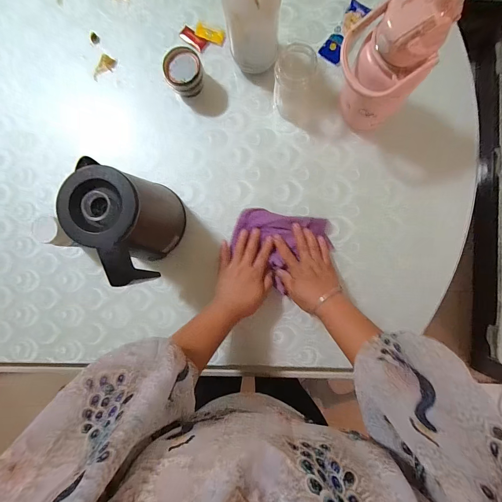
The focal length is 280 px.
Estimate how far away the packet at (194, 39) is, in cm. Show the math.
Edges: (181, 30), (205, 49)
Real size ≈ 6.0 cm
Size in pixels = √((205 - 181)² + (49 - 30)²) = 31 px
Distance from the camera = focal length · real size / size in pixels = 280 · 6.0 / 31 = 54.2 cm
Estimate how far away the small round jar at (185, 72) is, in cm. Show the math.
Edges: (183, 46), (183, 97)
Real size ≈ 9.5 cm
Size in pixels = 97 - 46 = 51 px
Distance from the camera = focal length · real size / size in pixels = 280 · 9.5 / 51 = 52.2 cm
